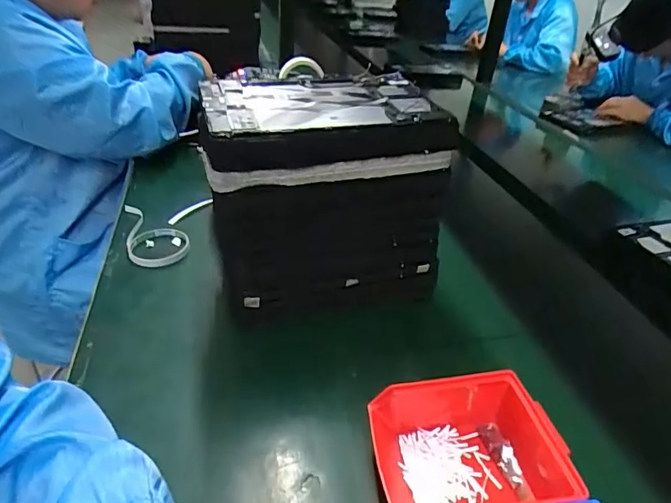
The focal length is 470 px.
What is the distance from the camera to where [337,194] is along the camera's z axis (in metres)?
0.482

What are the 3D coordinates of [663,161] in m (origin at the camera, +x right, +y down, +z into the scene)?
(0.784, -0.215, 1.125)

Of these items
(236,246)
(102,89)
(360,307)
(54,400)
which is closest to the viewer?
(54,400)

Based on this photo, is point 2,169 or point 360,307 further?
point 2,169

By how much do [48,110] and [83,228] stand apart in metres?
0.233

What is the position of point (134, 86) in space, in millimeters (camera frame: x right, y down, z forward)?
(-399, -327, 933)

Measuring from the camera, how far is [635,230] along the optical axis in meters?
0.726

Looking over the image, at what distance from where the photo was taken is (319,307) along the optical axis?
1.794 ft

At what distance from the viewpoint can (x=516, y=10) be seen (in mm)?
1590

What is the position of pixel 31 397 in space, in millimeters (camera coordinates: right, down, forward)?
(-236, 113, 366)

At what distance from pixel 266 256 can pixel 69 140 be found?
2.055ft

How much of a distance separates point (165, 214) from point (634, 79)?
125.0cm

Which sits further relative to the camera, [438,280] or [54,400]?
[438,280]

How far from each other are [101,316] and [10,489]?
0.893 feet

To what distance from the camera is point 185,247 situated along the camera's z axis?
2.239ft

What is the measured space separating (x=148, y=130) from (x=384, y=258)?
0.591 meters

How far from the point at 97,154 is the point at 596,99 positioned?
4.227 feet

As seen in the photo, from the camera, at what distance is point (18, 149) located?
0.899 m

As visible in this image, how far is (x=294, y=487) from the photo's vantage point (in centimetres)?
39.3

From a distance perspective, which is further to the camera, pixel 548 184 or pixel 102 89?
pixel 548 184

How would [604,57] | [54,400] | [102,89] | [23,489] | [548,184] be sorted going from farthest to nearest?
[548,184], [604,57], [102,89], [54,400], [23,489]

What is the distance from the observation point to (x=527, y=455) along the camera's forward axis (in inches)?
17.19

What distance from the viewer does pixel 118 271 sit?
64.3cm
